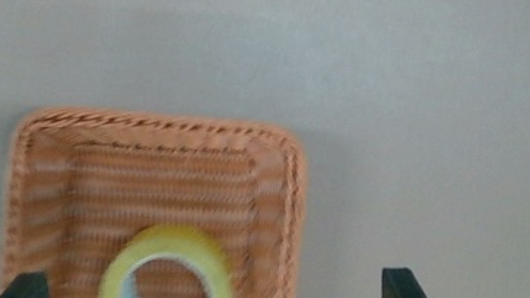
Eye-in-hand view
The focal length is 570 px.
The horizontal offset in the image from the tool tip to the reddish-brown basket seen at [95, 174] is 5.2 inches to the left.
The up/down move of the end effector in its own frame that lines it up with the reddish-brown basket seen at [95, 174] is 2.9 inches down.
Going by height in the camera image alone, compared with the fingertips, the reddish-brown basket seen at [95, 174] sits higher.
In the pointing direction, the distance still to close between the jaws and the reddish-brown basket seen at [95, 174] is 13.8 inches.
